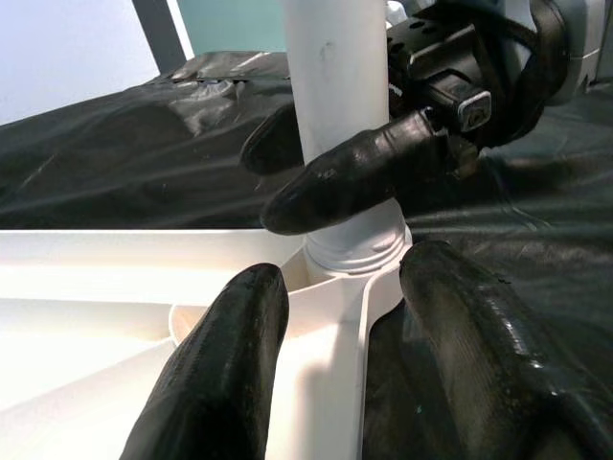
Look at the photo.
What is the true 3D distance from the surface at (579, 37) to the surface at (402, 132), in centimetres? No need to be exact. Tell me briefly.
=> Close to 7 cm.
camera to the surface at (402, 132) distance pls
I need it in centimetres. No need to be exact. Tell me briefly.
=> 14 cm from the camera.
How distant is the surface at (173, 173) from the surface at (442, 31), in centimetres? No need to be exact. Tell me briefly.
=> Somewhere around 23 cm.
